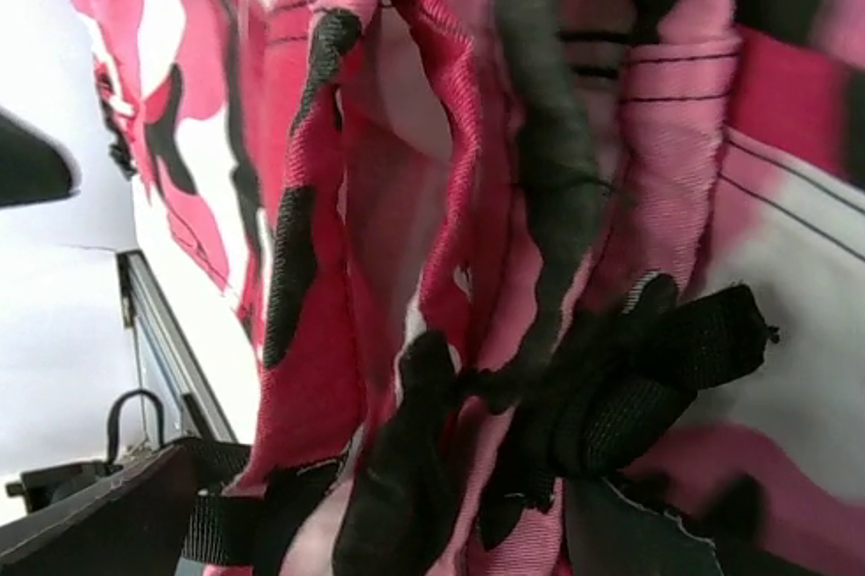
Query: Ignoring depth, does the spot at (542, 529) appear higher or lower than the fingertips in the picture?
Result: lower
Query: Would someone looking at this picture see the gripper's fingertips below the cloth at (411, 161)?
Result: yes
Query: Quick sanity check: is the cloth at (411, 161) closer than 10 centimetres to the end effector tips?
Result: yes
